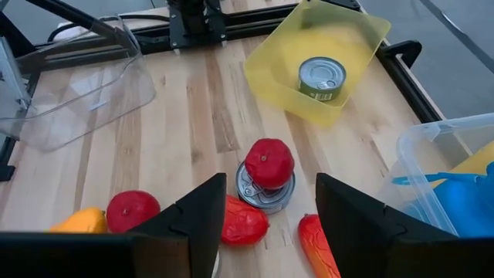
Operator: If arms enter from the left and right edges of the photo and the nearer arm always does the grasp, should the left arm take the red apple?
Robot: yes
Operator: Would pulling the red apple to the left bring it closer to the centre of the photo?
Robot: no
